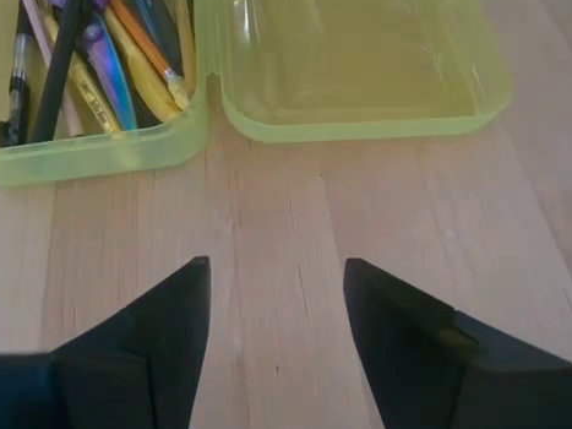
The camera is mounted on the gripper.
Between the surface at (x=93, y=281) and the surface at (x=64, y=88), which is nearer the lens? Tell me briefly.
The surface at (x=93, y=281) is in front.
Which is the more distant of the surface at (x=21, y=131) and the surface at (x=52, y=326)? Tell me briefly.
The surface at (x=21, y=131) sits farther back.
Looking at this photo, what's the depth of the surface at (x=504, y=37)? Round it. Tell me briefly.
Estimated at 23 centimetres.
